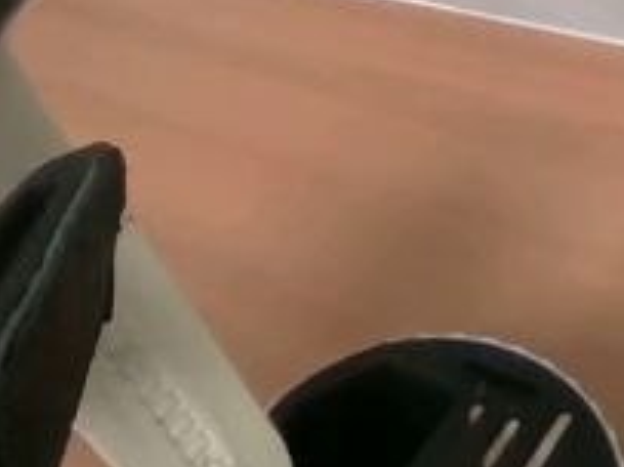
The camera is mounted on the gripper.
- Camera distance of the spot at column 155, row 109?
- 95.2 cm
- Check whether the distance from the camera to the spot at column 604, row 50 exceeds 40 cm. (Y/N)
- Y
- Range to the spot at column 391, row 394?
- 37.0 cm
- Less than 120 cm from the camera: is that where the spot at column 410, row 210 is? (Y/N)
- Y
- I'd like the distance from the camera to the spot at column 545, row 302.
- 64.9 cm
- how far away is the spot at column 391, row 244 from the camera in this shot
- 73.0 cm
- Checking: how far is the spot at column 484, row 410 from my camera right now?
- 35.2 cm
